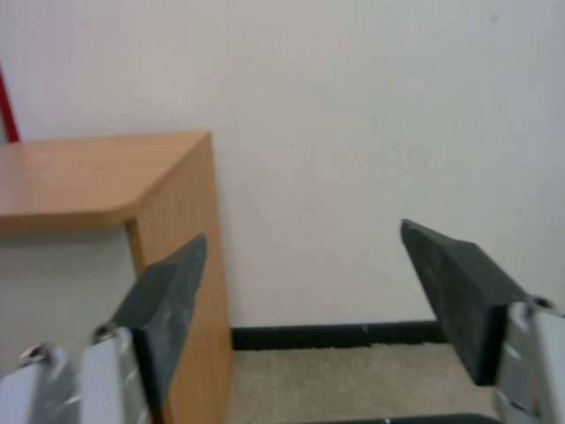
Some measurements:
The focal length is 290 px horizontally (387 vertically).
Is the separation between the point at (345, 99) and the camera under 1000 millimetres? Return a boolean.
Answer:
True
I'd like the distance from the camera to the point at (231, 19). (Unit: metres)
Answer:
0.576 metres
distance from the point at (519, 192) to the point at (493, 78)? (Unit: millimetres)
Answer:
238 millimetres
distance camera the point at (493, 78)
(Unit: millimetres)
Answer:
629 millimetres
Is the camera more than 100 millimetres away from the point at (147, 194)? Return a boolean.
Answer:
True
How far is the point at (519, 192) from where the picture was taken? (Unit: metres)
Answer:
0.711 metres
